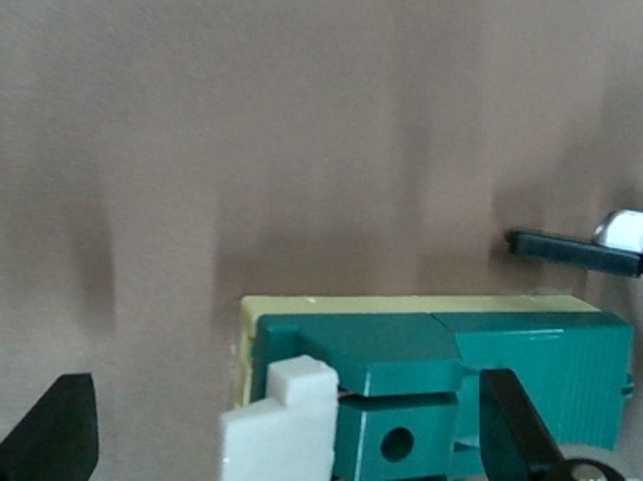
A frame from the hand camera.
Q1. Which way to the green load switch @ [407, 356] from the tool tip, left or right?
A1. Right.

Q2. Tell me the distance from the viewpoint to the green load switch @ [407, 356]. Report lengths in m.
A2. 0.16 m.

